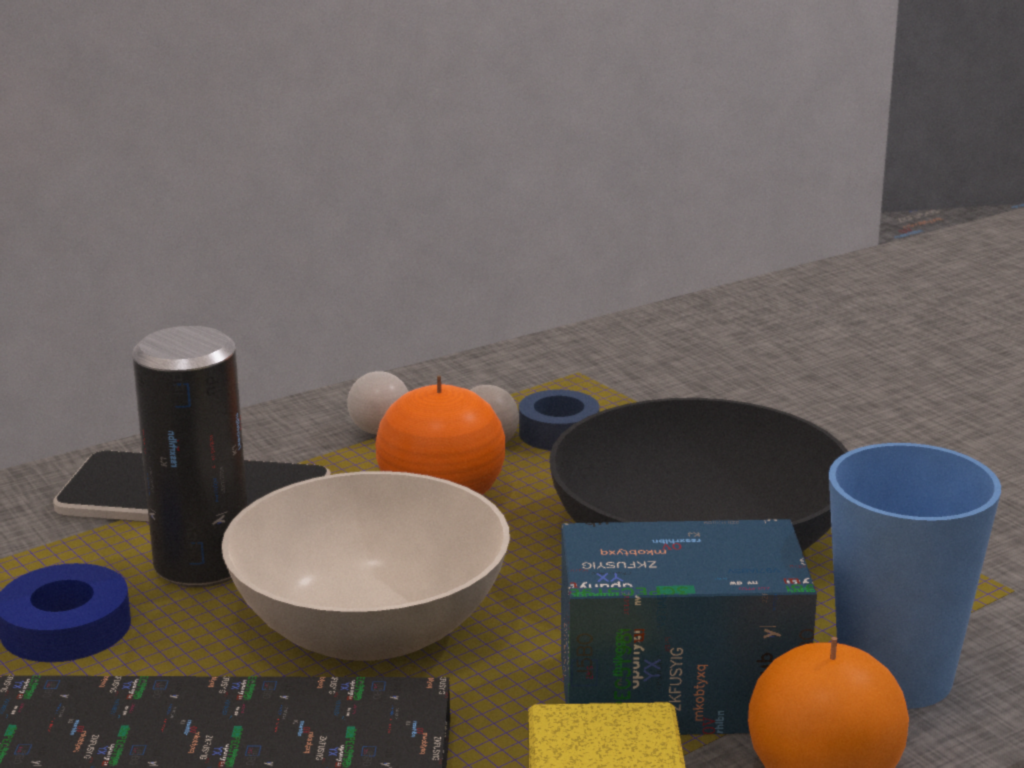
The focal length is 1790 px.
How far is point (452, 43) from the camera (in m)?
1.434
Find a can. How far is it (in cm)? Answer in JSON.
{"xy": [190, 449], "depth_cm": 92.7}
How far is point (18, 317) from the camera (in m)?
1.311
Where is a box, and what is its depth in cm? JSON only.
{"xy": [681, 614], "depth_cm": 81.2}
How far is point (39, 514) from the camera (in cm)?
104.2
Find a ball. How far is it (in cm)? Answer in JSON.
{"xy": [373, 399], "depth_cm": 111.3}
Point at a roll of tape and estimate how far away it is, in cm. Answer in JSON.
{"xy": [64, 612], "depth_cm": 90.6}
